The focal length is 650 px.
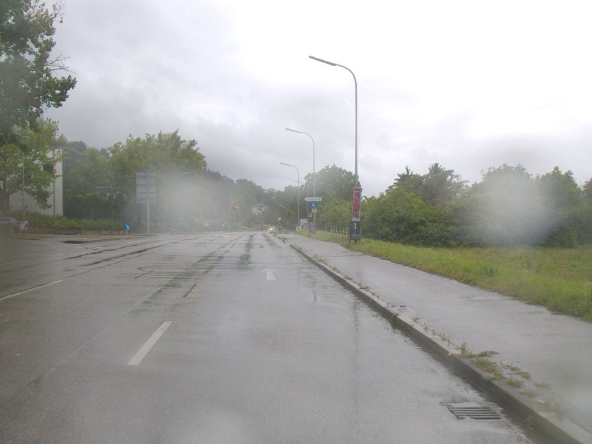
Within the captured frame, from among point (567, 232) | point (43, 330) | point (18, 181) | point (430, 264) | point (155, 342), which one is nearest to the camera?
point (155, 342)

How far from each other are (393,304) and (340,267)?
825 centimetres

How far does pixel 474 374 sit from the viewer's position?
661 centimetres

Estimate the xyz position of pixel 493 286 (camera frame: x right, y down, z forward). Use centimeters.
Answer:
(381, 119, 1281)

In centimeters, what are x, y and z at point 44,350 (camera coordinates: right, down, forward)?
(-293, 143, 750)

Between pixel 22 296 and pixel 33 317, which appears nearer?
pixel 33 317

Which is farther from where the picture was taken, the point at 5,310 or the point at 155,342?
the point at 5,310

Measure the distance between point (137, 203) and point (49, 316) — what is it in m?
70.1

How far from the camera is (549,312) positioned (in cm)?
960

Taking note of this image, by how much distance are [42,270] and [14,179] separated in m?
54.7

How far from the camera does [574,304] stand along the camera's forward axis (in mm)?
9806

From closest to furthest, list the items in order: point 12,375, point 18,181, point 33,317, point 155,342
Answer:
1. point 12,375
2. point 155,342
3. point 33,317
4. point 18,181

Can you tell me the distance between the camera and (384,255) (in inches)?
929

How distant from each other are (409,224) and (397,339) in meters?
73.1

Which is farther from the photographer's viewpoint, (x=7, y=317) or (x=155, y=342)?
(x=7, y=317)

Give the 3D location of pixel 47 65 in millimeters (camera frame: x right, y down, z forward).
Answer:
(-11170, -6705, 28854)

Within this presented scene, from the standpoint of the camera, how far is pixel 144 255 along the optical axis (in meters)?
27.2

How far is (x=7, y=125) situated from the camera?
92.7ft

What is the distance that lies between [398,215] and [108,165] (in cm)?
3576

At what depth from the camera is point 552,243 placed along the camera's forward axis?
3186 inches

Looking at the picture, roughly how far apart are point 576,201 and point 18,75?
70580 millimetres

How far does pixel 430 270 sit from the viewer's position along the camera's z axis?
16977mm

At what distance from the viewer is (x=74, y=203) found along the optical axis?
245 ft
